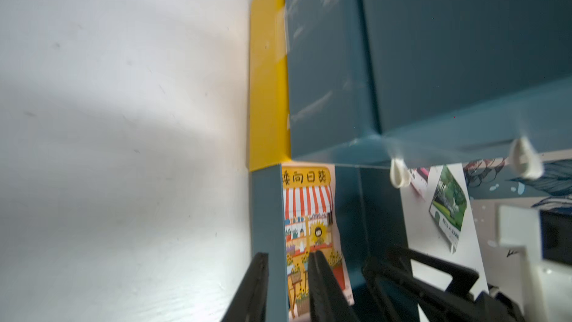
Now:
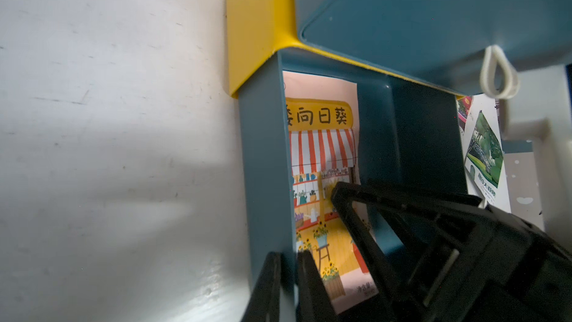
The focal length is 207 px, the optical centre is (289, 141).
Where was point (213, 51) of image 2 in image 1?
[241, 140]
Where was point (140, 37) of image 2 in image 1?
[202, 137]
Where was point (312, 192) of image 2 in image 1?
[301, 230]
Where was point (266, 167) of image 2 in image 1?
[271, 215]
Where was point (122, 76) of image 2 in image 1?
[192, 160]
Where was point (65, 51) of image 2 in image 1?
[167, 149]
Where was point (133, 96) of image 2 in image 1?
[197, 171]
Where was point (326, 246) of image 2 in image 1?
hidden
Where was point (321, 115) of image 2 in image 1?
[308, 177]
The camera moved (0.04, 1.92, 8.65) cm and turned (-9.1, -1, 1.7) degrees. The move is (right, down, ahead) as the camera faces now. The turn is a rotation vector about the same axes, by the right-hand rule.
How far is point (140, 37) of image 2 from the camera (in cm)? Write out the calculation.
Same point in image 1: (202, 137)
Lens distortion: small, but non-square pixels can throw off triangulation
Depth by eye ~ 11.2 cm
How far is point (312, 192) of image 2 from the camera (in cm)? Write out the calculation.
Same point in image 1: (301, 230)
Lens distortion: small
Corrected for the turn = (301, 230) rotated by (9.1, 1, -1.7) degrees = (306, 193)
Disparity in x = 306 - 312 = -6 px, too small to triangulate
Depth by eye ~ 15.6 cm
